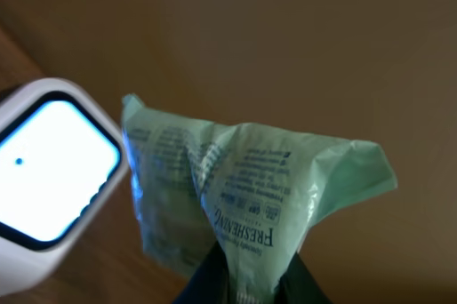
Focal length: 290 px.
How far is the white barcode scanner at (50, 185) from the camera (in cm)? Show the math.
True span ~ 12.4 cm
Opposite edges: (50, 78), (50, 273)
Apparent span = 273 - 78 = 195 px
Distance = focal length * true span / apparent span = 290 * 12.4 / 195 = 18.4 cm
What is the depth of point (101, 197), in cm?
21.1
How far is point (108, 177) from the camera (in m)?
0.21
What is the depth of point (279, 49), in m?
0.23
